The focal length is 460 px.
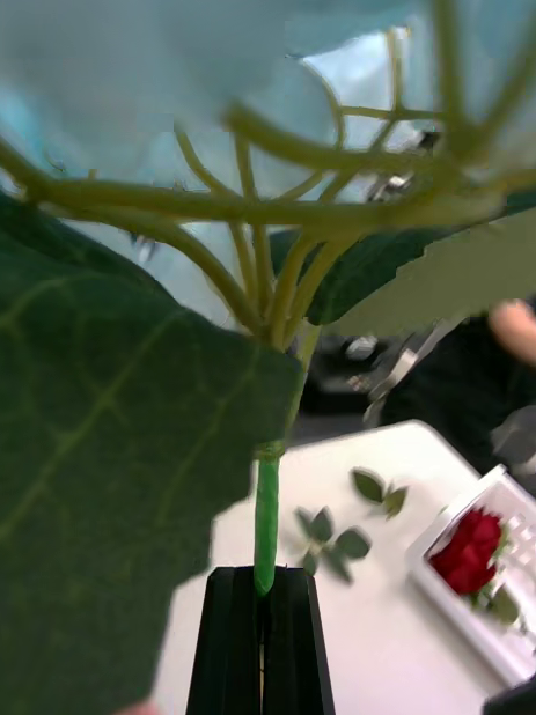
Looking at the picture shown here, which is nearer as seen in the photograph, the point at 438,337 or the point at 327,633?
the point at 327,633

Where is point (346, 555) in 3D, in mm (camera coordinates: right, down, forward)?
(111, 279, 638)

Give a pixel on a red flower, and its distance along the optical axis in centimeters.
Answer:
(465, 551), 65.4 centimeters

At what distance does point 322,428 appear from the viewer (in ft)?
7.514

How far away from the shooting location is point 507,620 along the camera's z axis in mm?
645

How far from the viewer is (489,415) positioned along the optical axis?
1380 millimetres

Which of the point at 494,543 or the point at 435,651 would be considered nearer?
the point at 435,651

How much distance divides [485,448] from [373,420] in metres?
0.418

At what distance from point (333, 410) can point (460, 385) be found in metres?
0.970

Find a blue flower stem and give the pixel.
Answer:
[264, 528]

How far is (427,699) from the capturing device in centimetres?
52.2

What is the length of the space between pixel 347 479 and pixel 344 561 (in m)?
0.175

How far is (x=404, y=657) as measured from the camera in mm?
553

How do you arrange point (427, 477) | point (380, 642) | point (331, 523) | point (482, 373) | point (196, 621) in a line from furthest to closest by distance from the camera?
point (482, 373), point (427, 477), point (331, 523), point (380, 642), point (196, 621)

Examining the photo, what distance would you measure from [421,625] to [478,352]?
1.056 meters

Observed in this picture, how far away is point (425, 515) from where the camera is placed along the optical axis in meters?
0.803

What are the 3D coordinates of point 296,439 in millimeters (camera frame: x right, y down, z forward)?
(135, 381, 2127)

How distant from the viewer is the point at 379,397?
1.680 metres

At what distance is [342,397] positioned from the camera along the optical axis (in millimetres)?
2321
